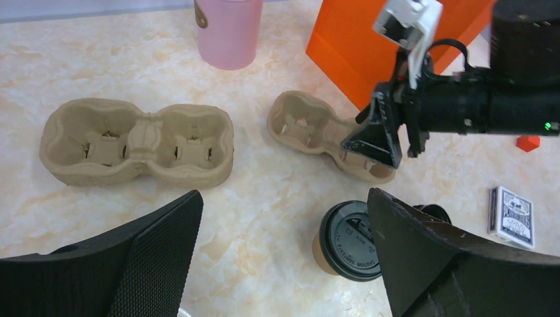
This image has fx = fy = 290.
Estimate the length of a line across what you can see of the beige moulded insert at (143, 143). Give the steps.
Real span ≈ 21.1 cm
Edges: (41, 141), (232, 145)
Span in the image = sqrt((232 - 41)^2 + (145 - 141)^2) = 191 px
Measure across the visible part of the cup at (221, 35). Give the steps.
Real span ≈ 9.7 cm
Edges: (198, 35), (257, 35)
Span in the image = 257 - 198 = 59 px
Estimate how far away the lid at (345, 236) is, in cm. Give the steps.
Real span ≈ 8.2 cm
Edges: (339, 204), (355, 280)
Span in the image = sqrt((355 - 339)^2 + (280 - 204)^2) = 78 px
Depth = focal length * real span / span in the image = 290 * 8.2 / 78 = 30.5 cm
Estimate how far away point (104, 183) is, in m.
0.334
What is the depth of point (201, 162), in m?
0.388
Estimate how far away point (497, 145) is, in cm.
56.2
